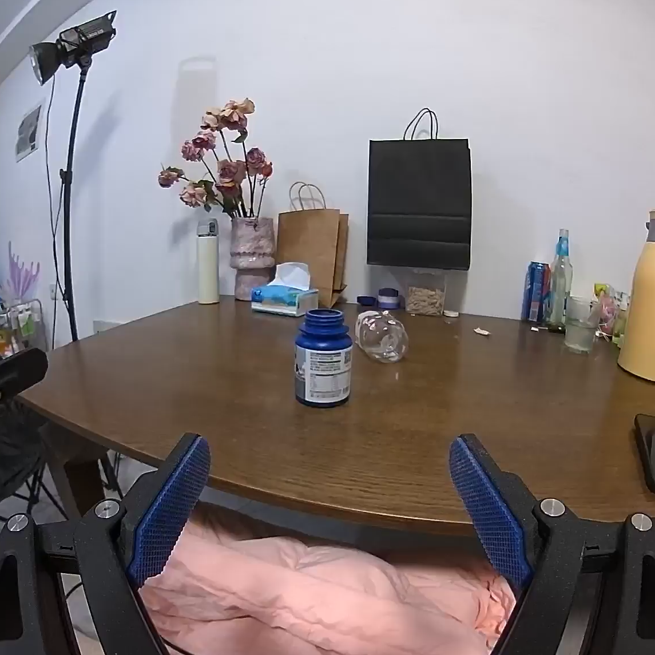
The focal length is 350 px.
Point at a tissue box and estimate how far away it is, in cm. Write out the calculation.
Pixel: (273, 298)
Endpoints: (252, 295), (317, 304)
Size in the image = sqrt((317 - 252)^2 + (304 - 295)^2) = 66 px
True size ≈ 16.0 cm
Depth = focal length * true size / size in the image = 350 * 16.0 / 66 = 84.8 cm
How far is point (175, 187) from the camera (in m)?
1.08
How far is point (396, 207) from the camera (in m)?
0.80
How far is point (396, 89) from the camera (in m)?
0.81
